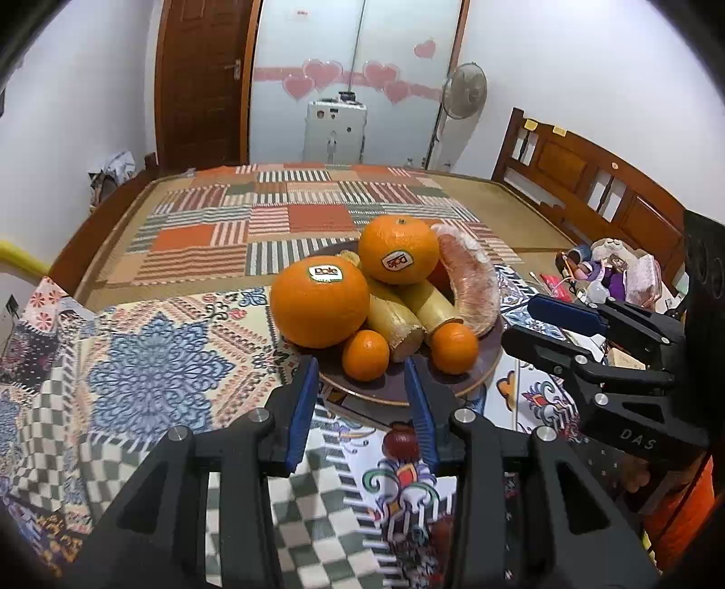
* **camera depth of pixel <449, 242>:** 0.236 m.
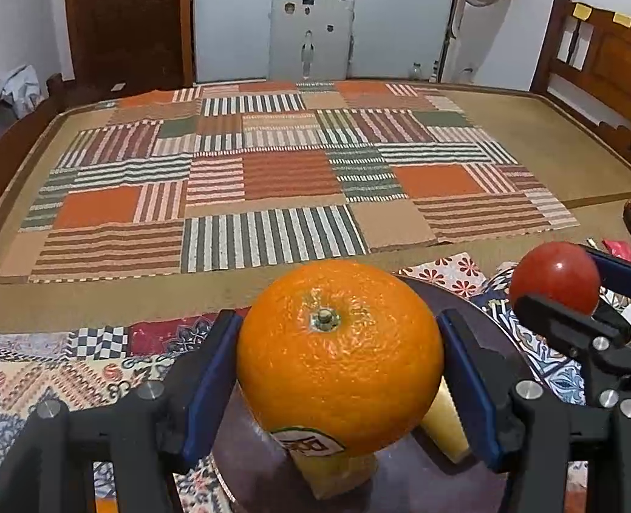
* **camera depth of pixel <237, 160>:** 0.766 m.
